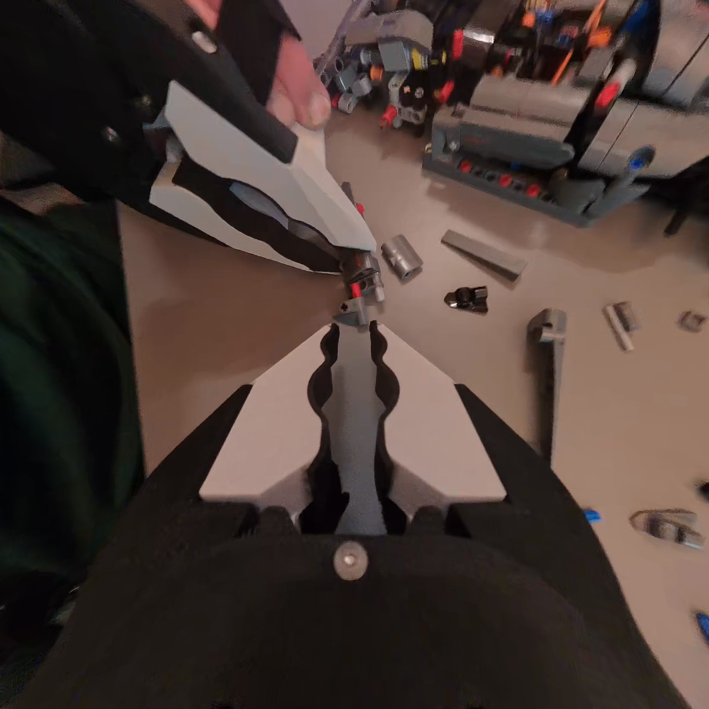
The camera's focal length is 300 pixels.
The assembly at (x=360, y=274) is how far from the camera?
Roughly 6.6 inches.
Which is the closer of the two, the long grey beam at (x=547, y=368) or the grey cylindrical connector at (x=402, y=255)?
The long grey beam.
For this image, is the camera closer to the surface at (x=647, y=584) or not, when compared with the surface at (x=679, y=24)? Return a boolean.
False
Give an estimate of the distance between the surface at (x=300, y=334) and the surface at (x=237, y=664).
Roughly 6.3 inches.
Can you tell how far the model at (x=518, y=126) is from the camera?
Roughly 5.4 inches.
